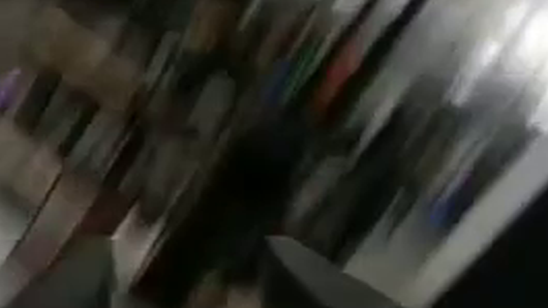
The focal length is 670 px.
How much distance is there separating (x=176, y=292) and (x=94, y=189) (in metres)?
0.18

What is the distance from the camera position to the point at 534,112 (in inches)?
141.35

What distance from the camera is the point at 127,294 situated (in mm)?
734

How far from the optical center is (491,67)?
139.94 inches

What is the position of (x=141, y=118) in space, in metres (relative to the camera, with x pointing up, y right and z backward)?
(0.097, -0.362, -1.811)

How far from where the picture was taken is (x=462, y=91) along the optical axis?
3584 millimetres

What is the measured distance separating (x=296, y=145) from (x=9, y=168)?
354 mm

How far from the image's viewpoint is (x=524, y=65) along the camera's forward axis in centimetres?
354.7

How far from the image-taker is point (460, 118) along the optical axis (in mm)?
3603

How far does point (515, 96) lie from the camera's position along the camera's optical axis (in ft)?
11.75

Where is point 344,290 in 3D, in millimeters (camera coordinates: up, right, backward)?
(-17, 8, -87)

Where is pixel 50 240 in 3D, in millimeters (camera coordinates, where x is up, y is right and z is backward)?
(-84, -213, -618)

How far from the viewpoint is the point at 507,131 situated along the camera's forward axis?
11.869ft

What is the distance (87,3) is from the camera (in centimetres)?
367.6
